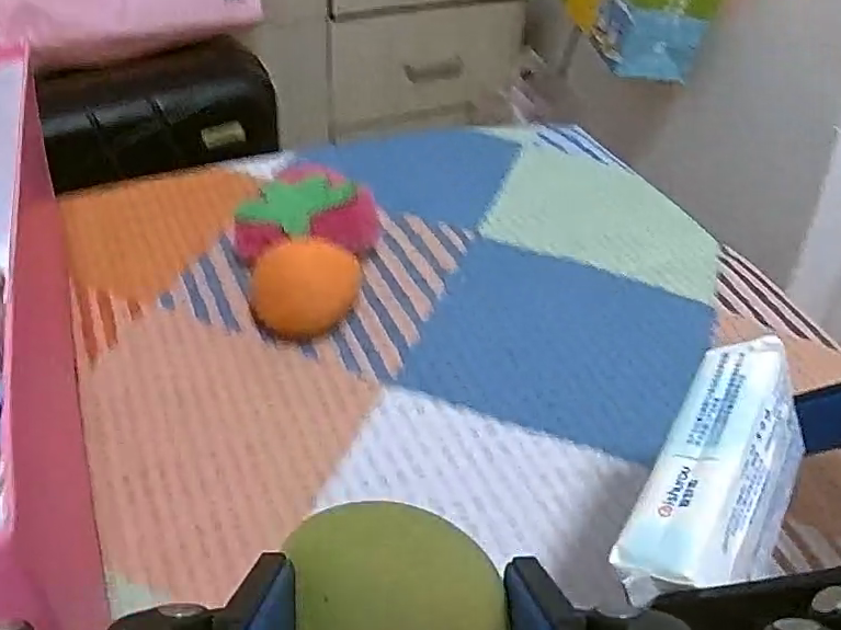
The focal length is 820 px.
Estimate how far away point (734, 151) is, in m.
0.905
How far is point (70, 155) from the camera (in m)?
0.849
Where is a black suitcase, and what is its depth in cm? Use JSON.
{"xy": [195, 105], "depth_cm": 87.7}
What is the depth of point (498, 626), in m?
0.155
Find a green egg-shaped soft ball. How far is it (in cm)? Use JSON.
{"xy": [396, 595], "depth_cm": 15.4}
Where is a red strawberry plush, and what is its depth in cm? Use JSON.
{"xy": [305, 199], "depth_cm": 36.0}
